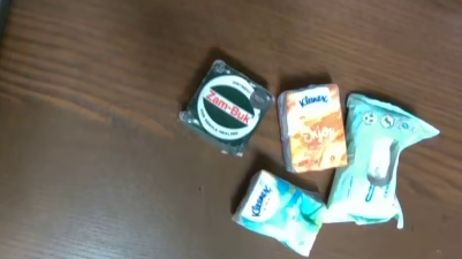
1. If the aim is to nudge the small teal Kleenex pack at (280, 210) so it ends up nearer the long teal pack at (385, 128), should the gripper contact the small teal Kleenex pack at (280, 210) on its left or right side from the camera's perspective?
Left.
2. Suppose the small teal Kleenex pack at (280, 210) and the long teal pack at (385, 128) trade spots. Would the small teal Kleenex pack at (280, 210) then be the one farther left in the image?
No.
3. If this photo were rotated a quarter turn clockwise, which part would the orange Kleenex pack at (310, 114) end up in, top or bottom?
Bottom.
